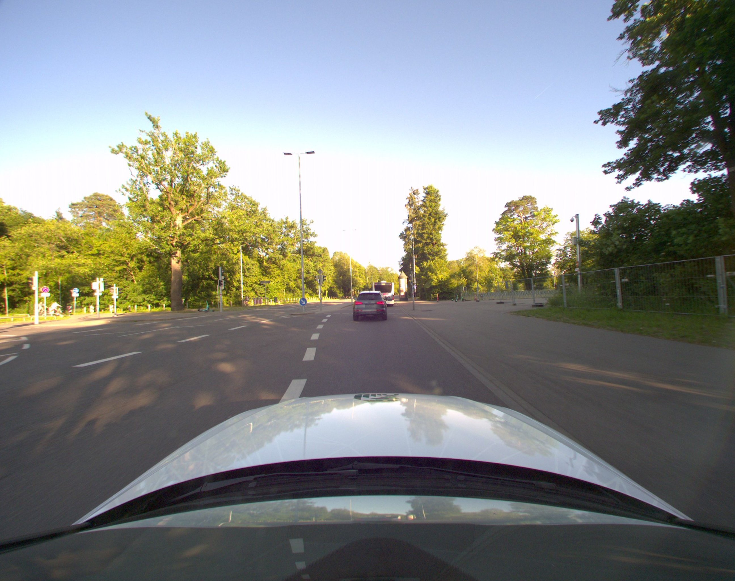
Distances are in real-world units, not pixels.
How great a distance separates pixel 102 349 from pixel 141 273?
39002mm

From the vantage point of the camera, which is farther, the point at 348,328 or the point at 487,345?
the point at 348,328

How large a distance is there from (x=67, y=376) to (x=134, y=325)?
38.1 ft

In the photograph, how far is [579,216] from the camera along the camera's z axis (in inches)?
698

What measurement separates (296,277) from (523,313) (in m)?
59.1

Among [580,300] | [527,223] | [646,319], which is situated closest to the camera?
[646,319]

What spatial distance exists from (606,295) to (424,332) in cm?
952

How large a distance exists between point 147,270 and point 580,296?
51528 millimetres

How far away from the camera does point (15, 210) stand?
148 feet

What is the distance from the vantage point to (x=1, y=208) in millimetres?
43929

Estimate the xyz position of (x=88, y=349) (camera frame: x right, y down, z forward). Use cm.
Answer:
(-795, 167, 770)

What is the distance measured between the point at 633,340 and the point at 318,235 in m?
72.0

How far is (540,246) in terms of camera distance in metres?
54.7

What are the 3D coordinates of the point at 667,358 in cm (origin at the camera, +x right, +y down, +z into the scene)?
(534, 124, 499)

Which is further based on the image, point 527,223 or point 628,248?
point 527,223

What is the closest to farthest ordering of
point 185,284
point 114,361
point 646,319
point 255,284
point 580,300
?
point 114,361 → point 646,319 → point 580,300 → point 185,284 → point 255,284

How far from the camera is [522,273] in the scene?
59.0 metres

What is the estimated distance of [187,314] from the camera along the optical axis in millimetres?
22190

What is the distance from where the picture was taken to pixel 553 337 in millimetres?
7508

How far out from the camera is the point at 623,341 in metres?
6.48

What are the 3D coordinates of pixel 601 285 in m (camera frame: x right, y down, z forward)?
(11.37, -0.16, 13.69)

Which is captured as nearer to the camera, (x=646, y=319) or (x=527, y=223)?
(x=646, y=319)

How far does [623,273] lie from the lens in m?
12.8
